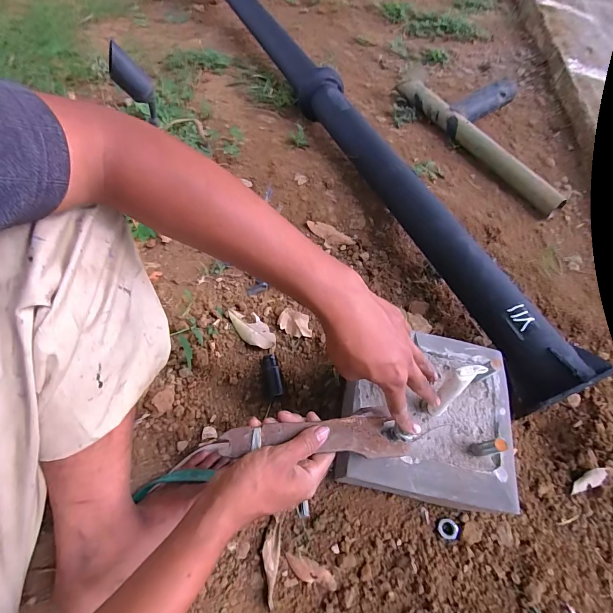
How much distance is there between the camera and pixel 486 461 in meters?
0.427

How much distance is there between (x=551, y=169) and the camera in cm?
95.6

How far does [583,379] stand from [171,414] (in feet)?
1.944

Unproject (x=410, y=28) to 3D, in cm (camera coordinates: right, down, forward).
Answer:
(39.4, -105.0, 132.6)

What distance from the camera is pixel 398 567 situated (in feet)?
1.527

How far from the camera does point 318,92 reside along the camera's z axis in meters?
0.912

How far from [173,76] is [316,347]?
101.9cm

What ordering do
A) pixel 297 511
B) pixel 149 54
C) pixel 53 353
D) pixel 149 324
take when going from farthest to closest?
pixel 149 54, pixel 297 511, pixel 149 324, pixel 53 353

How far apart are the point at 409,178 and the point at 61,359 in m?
0.669

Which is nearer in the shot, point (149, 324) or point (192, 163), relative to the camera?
point (192, 163)

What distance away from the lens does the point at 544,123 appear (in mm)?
1040

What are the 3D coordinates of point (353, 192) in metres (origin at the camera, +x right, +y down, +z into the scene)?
(0.113, -0.272, 0.837)

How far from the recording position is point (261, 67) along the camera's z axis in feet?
3.665

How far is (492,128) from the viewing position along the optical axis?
3.403ft

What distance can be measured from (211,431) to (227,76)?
107.1 centimetres

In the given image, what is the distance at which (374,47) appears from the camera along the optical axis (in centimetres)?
127.9

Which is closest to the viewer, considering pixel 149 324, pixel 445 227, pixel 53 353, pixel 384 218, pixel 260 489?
pixel 53 353

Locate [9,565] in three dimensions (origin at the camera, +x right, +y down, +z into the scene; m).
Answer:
(-0.270, 0.235, 0.319)

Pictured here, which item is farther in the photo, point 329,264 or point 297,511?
point 297,511

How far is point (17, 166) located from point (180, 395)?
0.411m

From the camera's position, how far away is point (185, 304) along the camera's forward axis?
651 millimetres

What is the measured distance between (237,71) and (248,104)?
6.93 inches

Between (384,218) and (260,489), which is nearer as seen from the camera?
(260,489)
